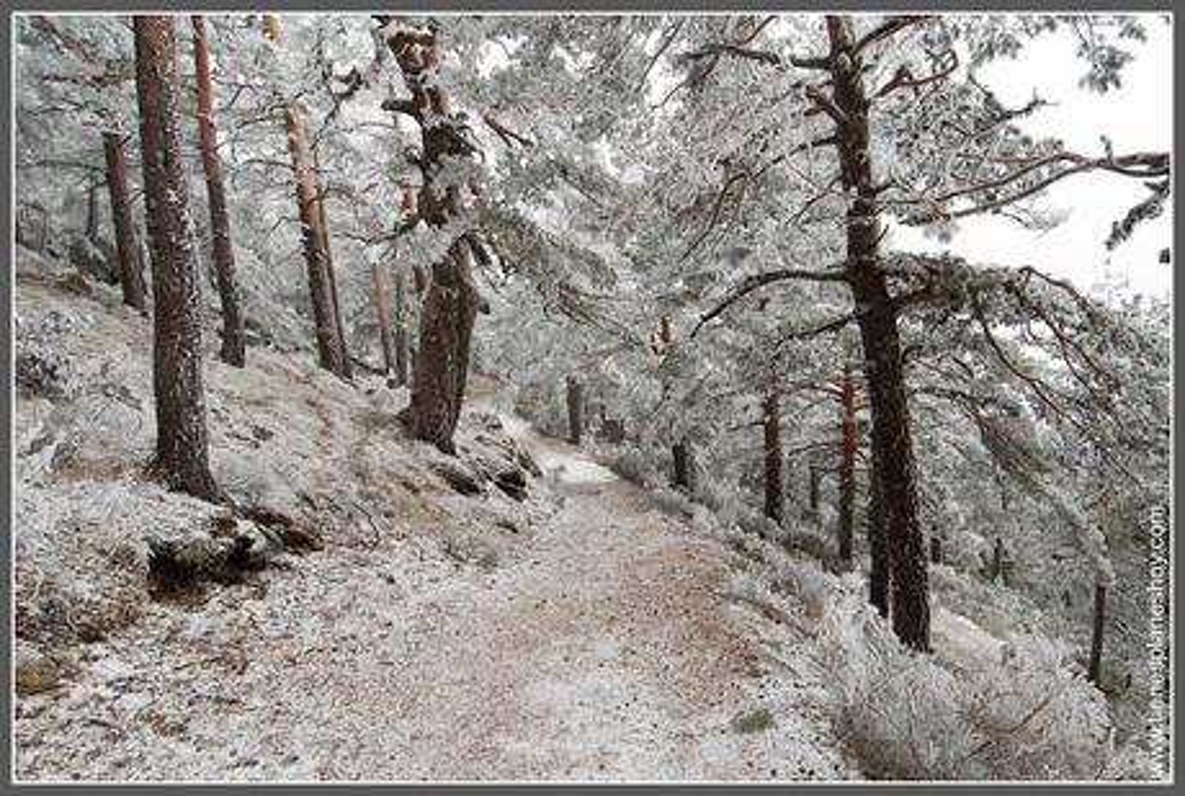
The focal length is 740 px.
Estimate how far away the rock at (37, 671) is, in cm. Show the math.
Edges: (25, 643), (25, 695)
Real size ~ 31.2 cm
Size in the image = 695 - 643 = 52 px
Depth = focal length * real size / size in the image = 740 * 31.2 / 52 = 444.0 cm
